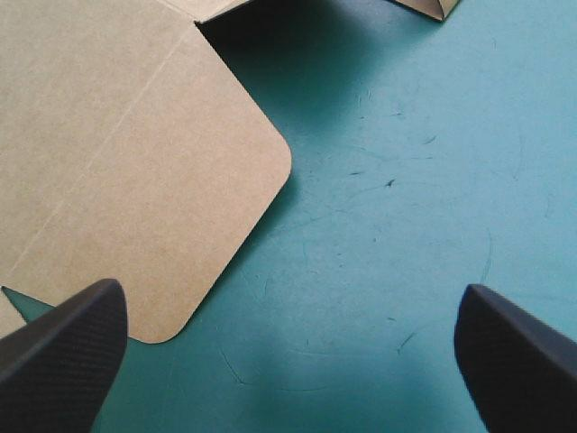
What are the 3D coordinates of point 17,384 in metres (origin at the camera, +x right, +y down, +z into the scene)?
(-0.046, 0.032, 0.076)

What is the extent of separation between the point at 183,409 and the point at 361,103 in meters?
0.182

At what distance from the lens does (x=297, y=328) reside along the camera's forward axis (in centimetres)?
21.4

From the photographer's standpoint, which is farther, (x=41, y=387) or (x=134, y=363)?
(x=134, y=363)

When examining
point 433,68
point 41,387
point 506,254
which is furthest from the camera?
point 433,68

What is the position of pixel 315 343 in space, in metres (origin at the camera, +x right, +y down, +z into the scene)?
(0.013, 0.070, 0.211)

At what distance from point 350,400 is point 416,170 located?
4.61 inches

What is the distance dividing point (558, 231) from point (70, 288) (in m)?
0.244

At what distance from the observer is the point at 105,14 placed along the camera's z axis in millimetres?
266

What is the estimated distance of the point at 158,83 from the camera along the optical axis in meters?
0.247

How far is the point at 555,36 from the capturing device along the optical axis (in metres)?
0.252

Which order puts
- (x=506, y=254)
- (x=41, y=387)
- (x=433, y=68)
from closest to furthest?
(x=41, y=387) < (x=506, y=254) < (x=433, y=68)

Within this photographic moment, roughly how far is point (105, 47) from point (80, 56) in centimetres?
1.6

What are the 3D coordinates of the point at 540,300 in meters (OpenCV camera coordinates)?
(0.115, 0.048, 0.205)

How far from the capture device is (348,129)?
0.814ft

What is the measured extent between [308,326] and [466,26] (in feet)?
0.631

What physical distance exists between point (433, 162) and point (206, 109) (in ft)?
0.405

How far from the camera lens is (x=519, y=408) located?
0.305ft

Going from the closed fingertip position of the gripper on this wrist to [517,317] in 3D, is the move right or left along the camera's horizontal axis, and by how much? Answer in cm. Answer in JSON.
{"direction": "right", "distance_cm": 4.9}

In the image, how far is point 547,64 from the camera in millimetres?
246

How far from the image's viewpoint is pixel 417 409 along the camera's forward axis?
0.643ft

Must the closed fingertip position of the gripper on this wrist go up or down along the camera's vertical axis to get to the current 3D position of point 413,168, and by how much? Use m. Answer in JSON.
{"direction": "up", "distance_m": 0.047}

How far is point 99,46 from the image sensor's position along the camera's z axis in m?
0.261

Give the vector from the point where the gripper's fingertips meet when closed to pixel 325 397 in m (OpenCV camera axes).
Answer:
(0.016, 0.059, 0.080)

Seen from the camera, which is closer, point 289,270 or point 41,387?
point 41,387

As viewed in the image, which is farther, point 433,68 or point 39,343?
point 433,68

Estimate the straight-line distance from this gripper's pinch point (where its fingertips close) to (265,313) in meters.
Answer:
0.101
